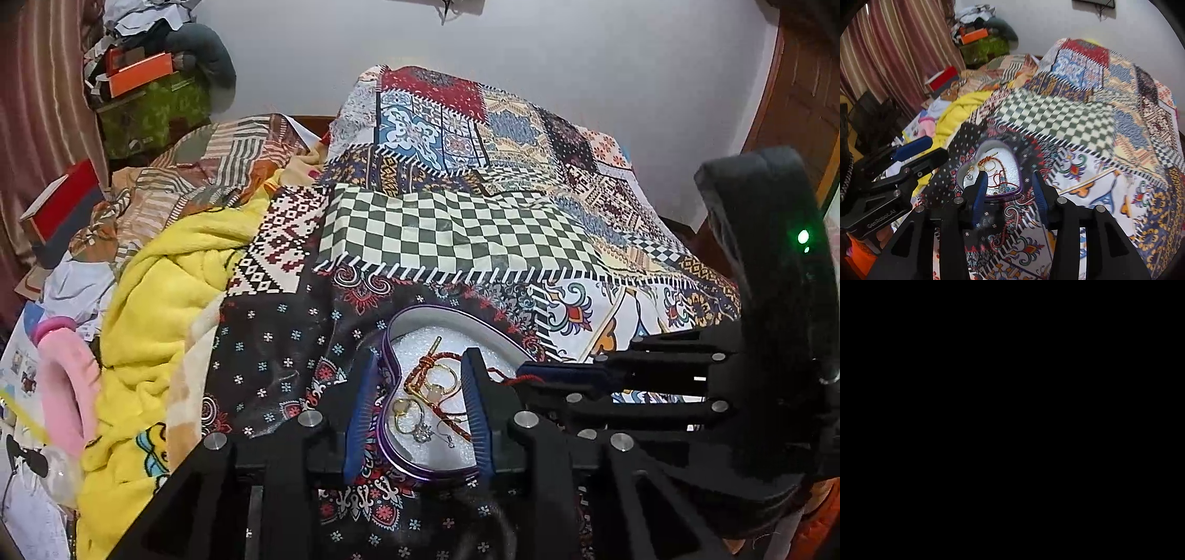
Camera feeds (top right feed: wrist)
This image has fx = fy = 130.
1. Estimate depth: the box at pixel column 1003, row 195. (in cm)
16.4cm
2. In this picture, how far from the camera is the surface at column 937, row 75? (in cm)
89.1cm
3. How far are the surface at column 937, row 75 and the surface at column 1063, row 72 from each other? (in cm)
97.2cm
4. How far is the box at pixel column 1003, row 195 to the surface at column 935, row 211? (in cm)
10.6cm
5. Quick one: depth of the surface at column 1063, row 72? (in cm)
39.8cm
